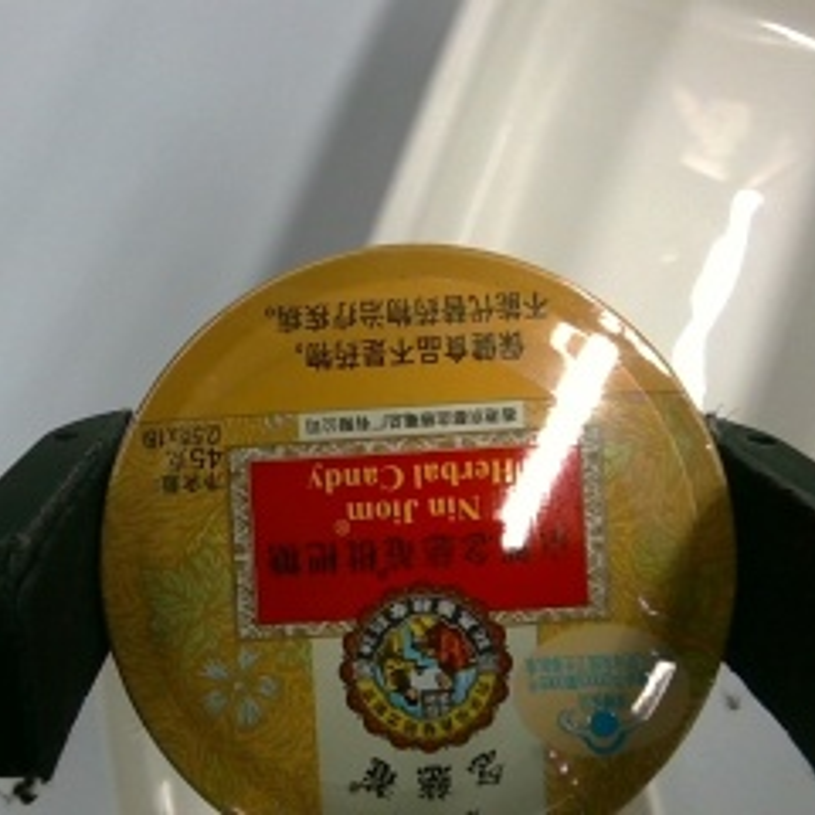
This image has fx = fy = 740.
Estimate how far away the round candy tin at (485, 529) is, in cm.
8.0
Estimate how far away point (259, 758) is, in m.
0.08
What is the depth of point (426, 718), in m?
0.08
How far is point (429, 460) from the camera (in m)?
0.08
